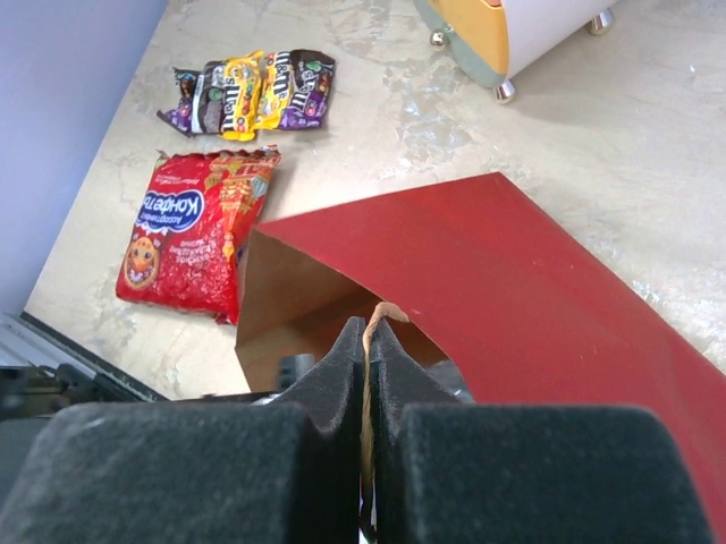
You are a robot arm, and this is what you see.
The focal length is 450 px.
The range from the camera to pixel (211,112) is 25.5 inches.
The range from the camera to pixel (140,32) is 30.8 inches.
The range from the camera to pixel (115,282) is 26.4 inches.
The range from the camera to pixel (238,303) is 21.4 inches.
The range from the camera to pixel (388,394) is 3.3 inches.
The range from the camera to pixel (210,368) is 22.6 inches.
